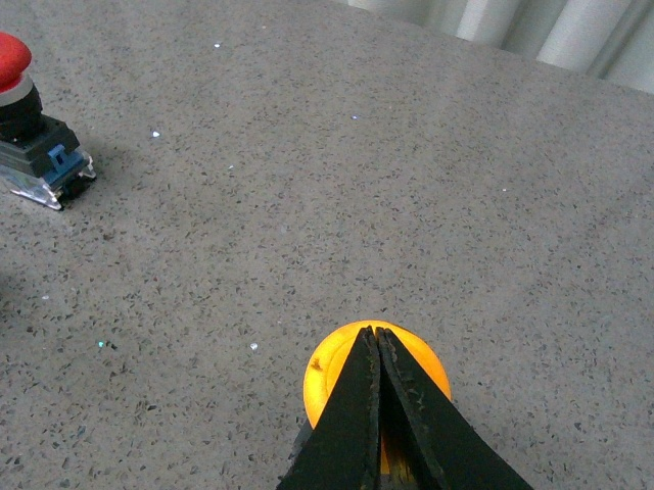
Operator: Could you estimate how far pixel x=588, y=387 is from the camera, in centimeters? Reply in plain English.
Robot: From the lens, pixel x=588, y=387 is about 19.0 cm away.
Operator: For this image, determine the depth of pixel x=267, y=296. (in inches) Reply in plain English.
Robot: From where the picture was taken, pixel x=267, y=296 is about 7.8 in away.
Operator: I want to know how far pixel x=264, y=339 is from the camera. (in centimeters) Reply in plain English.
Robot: Pixel x=264, y=339 appears at a camera distance of 18.6 cm.
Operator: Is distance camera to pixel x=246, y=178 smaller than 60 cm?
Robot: yes
